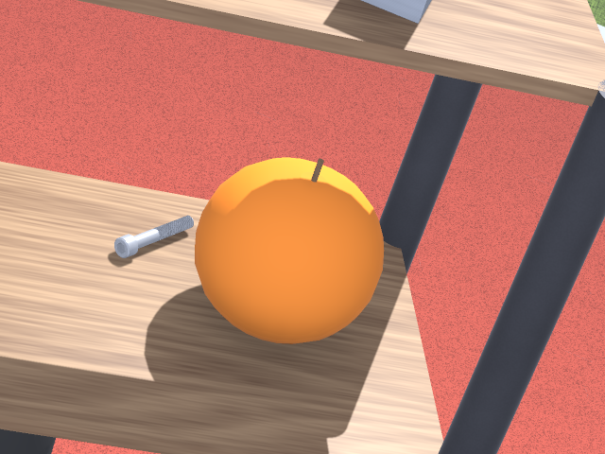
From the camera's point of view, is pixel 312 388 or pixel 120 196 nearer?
pixel 312 388

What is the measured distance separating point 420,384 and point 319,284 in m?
0.078

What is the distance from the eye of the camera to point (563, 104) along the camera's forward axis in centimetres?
390.4

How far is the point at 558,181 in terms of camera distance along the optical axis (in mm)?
737

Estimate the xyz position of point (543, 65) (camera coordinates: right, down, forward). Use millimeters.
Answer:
(85, -57, 717)

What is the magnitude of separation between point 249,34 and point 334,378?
0.213 meters

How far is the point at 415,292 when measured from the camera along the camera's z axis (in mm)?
3245

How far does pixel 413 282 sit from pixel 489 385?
2.490 metres

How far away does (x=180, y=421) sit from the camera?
0.804 m

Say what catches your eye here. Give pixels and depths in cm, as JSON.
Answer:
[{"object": "bolt", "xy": [150, 236], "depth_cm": 88.7}]

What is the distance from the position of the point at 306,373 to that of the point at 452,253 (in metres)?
2.529

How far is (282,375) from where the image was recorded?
84.7cm

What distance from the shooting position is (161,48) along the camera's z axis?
363.6 centimetres

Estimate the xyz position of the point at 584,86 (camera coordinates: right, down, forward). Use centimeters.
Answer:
(9.9, -4.9, 71.3)

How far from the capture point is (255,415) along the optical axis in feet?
2.691

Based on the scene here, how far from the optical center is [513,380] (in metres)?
0.776

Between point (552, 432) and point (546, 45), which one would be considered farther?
point (552, 432)

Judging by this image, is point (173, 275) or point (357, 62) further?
point (357, 62)
